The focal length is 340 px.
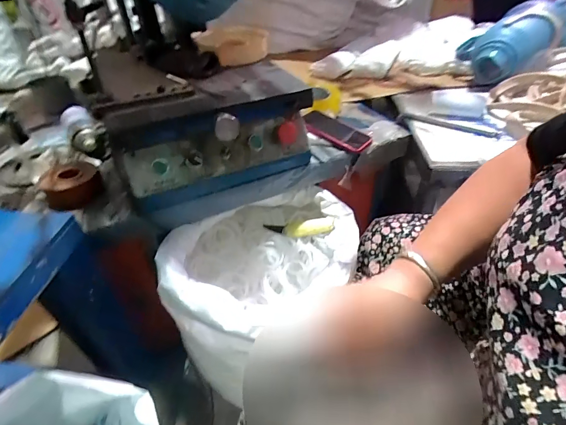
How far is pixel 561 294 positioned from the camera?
0.654 ft

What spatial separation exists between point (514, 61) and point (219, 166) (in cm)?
78.4

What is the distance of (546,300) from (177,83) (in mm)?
651

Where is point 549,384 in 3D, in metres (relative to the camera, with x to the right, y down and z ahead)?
(0.153, 0.099, 0.193)

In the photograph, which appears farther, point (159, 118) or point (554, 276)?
point (159, 118)

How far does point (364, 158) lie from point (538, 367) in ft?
1.924

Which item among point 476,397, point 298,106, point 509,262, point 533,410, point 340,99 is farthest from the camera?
point 340,99

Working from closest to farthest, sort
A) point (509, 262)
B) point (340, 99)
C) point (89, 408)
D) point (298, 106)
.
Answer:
point (509, 262)
point (89, 408)
point (298, 106)
point (340, 99)

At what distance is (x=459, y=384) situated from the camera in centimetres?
35.8

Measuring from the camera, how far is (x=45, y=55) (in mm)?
2203

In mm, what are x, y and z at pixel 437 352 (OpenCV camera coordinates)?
(171, 154, 371)

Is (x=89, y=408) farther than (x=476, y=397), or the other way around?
(x=89, y=408)

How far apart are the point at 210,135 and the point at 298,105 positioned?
17.3 cm

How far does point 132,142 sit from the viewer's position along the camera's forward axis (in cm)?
59.2

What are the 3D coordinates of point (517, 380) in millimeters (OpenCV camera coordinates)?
(146, 104, 210)

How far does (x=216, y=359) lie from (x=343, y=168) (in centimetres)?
45.3

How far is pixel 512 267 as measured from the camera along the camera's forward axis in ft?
0.779

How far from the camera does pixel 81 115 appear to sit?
75.0 centimetres

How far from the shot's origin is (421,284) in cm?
35.7

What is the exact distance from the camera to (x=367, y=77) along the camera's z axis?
99.1cm

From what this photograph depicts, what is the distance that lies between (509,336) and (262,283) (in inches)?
18.47

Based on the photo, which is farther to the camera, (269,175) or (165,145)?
(269,175)

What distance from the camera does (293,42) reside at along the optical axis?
1.256m
